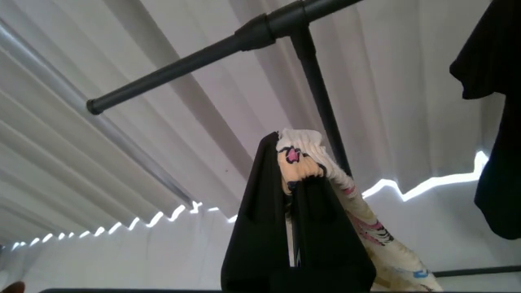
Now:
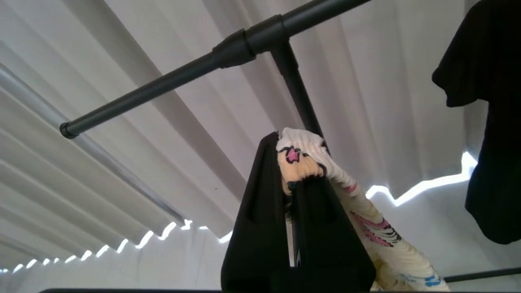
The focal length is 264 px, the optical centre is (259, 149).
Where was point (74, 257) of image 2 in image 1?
[88, 233]
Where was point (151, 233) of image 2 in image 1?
[160, 213]
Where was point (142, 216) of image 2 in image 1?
[153, 197]
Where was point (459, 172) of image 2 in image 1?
[471, 170]
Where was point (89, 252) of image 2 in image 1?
[102, 229]
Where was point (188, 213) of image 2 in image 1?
[198, 194]
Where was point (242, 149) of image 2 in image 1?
[254, 135]
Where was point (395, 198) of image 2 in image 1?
[403, 193]
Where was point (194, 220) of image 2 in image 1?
[203, 202]
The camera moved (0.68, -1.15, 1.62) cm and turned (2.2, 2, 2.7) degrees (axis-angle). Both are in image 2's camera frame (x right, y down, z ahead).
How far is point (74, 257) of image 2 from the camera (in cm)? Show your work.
Same point in image 1: (88, 233)
Lens distortion: small
With the camera's turn undone = (88, 233) rotated by (-2.2, -2, -2.7) degrees = (77, 255)
Parallax in x = 77 - 74 = 3 px, too small to triangulate
Depth by eye ≈ 184.8 cm
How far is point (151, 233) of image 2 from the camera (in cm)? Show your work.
Same point in image 1: (160, 213)
Lens distortion: small
With the camera's turn undone = (160, 213) rotated by (-2.2, -2, -2.7) degrees = (152, 230)
Parallax in y = 230 - 233 = -3 px, too small to triangulate
Depth by eye ≈ 166.7 cm
